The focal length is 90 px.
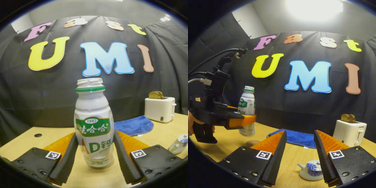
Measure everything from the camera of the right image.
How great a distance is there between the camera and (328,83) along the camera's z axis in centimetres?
59.5

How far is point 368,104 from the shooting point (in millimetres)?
415

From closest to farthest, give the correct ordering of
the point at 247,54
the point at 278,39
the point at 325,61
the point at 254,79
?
1. the point at 325,61
2. the point at 254,79
3. the point at 278,39
4. the point at 247,54

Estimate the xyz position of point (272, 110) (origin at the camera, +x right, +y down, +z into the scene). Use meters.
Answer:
(-0.089, 0.161, 0.722)

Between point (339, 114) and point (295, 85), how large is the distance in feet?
1.506

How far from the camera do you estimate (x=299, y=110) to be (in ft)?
2.092

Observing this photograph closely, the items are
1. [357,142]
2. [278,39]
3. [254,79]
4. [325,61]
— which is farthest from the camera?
[278,39]

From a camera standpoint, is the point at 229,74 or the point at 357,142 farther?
the point at 229,74

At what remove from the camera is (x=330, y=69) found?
611 mm

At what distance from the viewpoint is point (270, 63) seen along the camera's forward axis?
80.3 centimetres

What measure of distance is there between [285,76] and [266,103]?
0.319 metres

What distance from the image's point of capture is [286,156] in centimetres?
25.8

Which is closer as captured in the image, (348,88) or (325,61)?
(348,88)

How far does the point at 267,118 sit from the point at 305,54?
784 mm

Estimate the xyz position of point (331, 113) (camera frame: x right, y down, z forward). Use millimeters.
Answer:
(374, 175, 546)

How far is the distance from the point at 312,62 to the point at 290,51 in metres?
0.308

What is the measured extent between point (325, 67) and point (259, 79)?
64.2 centimetres

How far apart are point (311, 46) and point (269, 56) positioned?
486mm

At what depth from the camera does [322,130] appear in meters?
0.542

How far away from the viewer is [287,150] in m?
0.312

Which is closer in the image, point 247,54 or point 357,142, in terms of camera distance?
point 357,142

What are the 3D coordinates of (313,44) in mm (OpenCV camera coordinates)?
(313, -633, 733)

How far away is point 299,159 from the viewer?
0.234m
